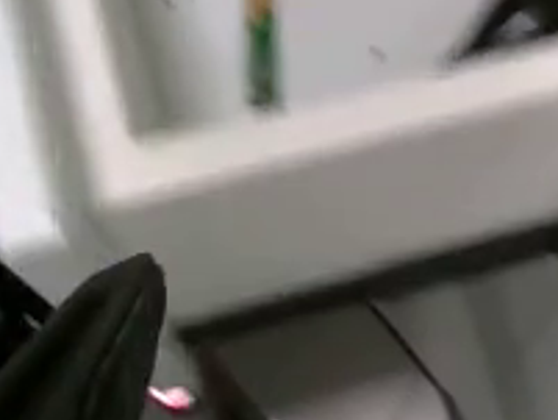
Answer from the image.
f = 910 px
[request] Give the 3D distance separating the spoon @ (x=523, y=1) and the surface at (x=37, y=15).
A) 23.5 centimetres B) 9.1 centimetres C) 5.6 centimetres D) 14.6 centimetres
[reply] A)
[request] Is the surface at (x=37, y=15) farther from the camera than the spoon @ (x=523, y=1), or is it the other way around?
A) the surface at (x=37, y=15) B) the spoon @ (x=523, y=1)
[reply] B)
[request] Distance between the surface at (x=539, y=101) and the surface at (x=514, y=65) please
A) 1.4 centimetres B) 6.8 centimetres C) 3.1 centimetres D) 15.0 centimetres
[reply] A)
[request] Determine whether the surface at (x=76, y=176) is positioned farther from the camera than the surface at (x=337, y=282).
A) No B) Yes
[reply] A)
